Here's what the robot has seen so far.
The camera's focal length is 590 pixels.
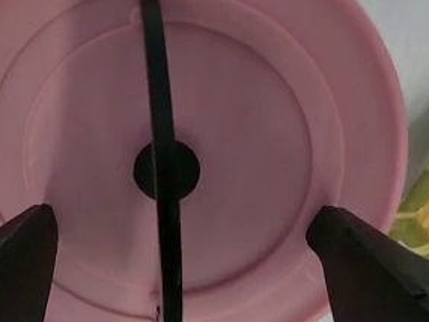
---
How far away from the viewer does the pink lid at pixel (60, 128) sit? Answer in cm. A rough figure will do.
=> 15
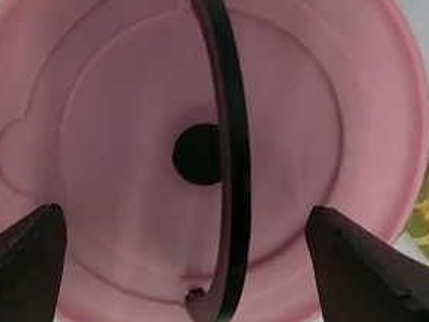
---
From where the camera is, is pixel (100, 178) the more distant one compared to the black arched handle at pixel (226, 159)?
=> yes
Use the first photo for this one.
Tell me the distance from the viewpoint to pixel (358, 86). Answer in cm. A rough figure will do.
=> 15
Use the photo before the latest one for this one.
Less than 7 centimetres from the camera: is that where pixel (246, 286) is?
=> no
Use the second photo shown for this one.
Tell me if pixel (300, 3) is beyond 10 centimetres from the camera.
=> yes
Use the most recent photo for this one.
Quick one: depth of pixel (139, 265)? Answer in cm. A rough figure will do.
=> 17
